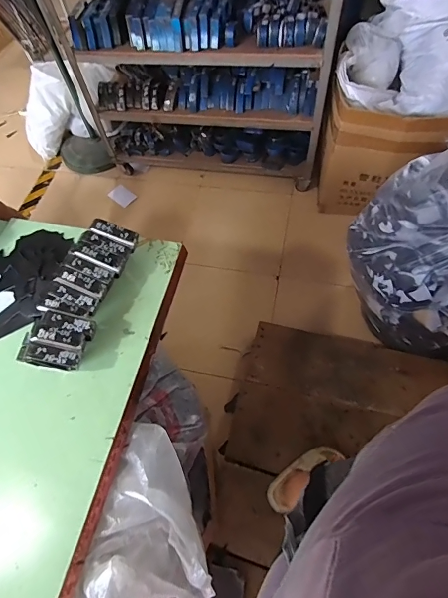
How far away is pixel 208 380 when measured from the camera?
5.076 ft

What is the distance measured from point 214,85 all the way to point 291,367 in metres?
1.26

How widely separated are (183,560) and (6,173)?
225.6cm

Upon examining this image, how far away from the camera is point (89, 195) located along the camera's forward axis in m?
2.01

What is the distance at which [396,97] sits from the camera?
136.4cm

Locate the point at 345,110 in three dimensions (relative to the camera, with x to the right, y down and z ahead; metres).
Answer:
(0.449, -0.704, 1.340)

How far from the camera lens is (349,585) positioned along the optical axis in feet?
0.48

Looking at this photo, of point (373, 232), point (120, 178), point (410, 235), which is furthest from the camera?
point (120, 178)

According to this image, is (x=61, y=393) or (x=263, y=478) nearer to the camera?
(x=61, y=393)

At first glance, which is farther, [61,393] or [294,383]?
[294,383]

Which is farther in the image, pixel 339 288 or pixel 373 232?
pixel 339 288

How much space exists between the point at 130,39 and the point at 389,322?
1.45 metres

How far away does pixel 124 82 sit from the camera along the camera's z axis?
1661 millimetres

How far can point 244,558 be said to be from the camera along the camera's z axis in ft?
3.80

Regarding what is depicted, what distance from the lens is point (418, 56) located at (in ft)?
4.29

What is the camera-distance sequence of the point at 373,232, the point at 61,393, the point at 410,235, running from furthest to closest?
1. the point at 373,232
2. the point at 410,235
3. the point at 61,393

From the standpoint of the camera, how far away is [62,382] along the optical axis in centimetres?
81.1

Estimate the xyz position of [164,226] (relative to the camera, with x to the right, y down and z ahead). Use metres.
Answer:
(-0.324, -0.395, 1.952)

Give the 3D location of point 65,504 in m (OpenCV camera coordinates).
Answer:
(-0.294, 0.374, 0.715)

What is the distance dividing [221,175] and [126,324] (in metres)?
1.35

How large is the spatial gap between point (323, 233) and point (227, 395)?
844 millimetres

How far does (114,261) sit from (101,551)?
0.55 m

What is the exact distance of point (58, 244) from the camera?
973mm
